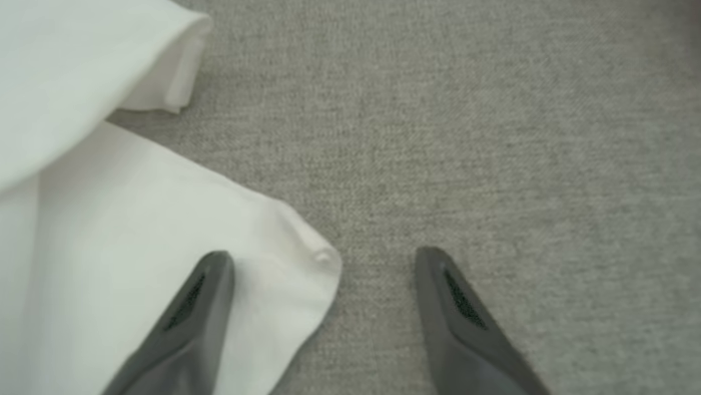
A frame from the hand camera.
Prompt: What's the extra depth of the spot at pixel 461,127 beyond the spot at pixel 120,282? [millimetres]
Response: 23 mm

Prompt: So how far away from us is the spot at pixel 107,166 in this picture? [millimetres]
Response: 115 mm

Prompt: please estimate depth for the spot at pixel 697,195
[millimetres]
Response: 110 mm

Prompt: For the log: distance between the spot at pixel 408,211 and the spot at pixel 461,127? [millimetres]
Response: 28 mm

